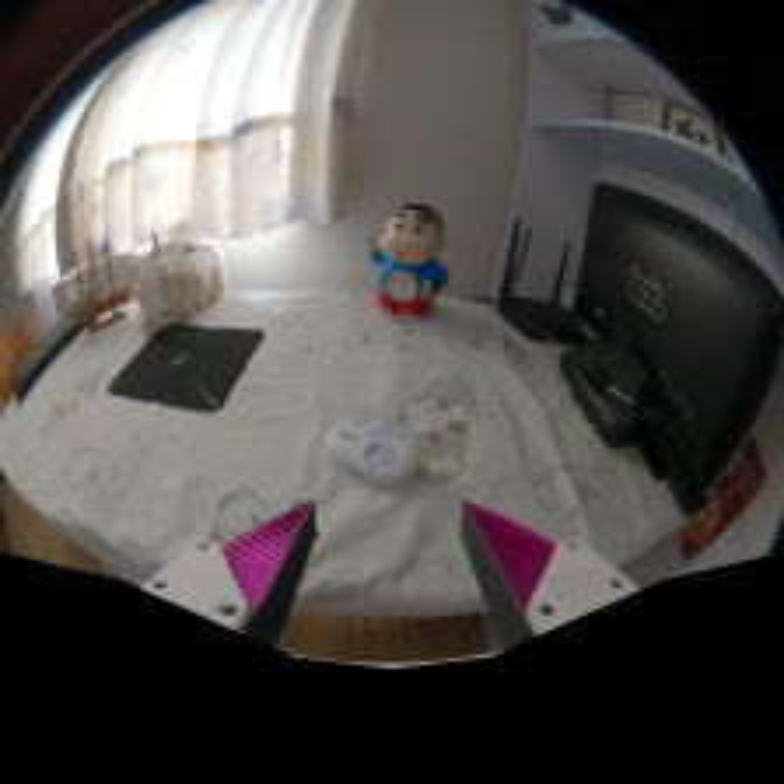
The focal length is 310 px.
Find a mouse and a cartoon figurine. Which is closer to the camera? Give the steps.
Mouse: pixel (365, 446), depth ≈ 31.9 cm
Cartoon figurine: pixel (414, 264), depth ≈ 51.1 cm
Depths: 31.9 < 51.1
Closer: mouse
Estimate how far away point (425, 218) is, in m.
0.47
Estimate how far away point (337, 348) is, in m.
0.49
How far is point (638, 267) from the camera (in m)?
0.32
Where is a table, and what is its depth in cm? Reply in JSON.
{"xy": [211, 474], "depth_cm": 28.3}
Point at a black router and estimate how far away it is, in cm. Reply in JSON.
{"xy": [544, 320], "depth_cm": 61.0}
